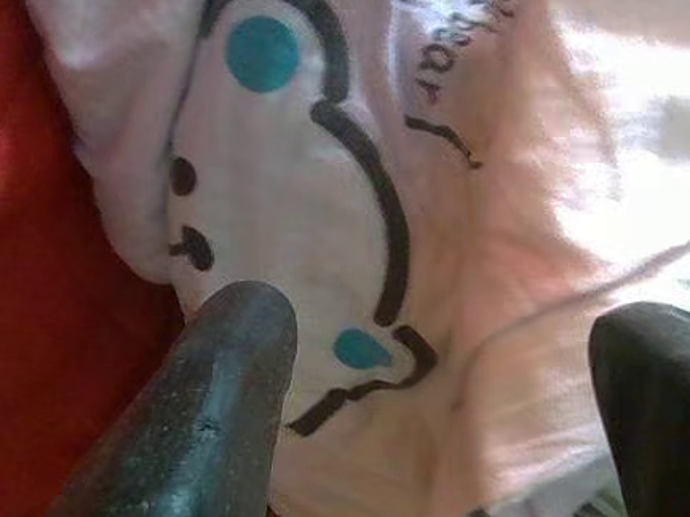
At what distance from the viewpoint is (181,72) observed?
0.251 m

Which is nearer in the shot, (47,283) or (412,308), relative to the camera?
(412,308)

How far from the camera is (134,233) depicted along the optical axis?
1.040 feet

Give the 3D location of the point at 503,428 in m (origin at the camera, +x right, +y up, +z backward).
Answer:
(0.041, -0.044, -0.163)

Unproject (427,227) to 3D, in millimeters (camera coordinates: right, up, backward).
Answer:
(32, 12, -248)

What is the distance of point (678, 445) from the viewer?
0.232 ft

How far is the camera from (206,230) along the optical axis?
28.2 centimetres

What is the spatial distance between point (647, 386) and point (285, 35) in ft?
0.635

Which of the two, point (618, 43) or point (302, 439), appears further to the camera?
point (302, 439)

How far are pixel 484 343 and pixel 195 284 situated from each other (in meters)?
0.170

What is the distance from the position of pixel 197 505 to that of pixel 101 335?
32.3 cm

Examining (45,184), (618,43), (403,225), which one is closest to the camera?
(618,43)

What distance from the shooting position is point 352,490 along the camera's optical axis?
0.328 metres

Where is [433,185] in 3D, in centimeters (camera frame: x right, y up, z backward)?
(3.4, 2.8, -24.5)

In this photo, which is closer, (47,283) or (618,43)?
(618,43)

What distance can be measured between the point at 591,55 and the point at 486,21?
8.7cm

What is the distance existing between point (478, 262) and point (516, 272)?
0.015 metres

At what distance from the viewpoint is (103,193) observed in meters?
0.306

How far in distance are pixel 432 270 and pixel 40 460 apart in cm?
24.3

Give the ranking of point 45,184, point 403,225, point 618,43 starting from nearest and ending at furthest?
point 618,43
point 403,225
point 45,184

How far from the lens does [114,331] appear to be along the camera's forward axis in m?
0.365

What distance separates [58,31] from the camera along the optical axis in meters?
0.245

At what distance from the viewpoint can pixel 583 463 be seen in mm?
157
